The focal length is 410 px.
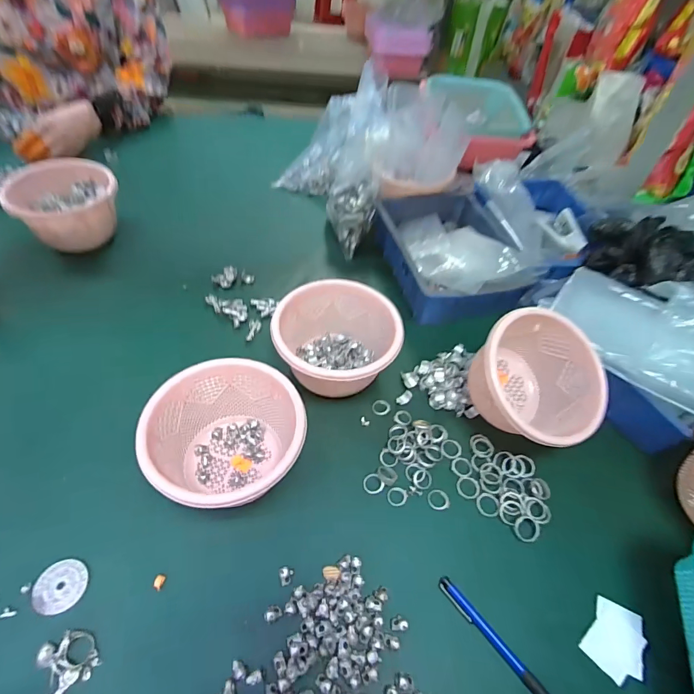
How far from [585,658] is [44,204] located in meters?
0.845

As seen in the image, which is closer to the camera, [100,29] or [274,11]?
[100,29]

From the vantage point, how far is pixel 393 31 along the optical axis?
5.043 ft

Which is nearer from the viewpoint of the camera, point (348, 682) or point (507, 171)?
point (348, 682)

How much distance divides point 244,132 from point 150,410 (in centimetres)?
89.8

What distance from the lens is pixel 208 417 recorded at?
0.472 metres

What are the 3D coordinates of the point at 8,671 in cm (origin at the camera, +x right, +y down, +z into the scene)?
(-26.7, 25.6, 32.4)

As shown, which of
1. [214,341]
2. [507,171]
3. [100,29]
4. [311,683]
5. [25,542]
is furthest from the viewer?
[100,29]

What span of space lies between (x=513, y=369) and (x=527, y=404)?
4.7 centimetres

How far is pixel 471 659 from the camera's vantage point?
36.0 centimetres

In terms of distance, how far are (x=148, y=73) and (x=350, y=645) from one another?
1109mm

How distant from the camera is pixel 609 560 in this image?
40.9cm

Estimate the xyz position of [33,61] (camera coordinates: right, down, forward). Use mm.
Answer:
(-647, -588, 847)

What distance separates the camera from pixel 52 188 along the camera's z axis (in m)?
0.615

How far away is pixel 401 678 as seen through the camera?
0.338 meters

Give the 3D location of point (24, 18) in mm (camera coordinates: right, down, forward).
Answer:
(-636, -649, 811)

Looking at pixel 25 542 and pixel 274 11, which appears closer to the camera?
pixel 25 542

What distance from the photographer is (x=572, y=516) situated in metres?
0.431

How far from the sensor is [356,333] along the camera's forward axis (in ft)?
1.828

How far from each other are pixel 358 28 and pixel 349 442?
1861mm

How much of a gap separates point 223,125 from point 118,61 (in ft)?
0.797

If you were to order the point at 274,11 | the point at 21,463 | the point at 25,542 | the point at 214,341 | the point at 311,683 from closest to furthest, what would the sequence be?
the point at 311,683 → the point at 25,542 → the point at 21,463 → the point at 214,341 → the point at 274,11

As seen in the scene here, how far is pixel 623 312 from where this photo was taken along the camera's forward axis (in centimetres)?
52.7
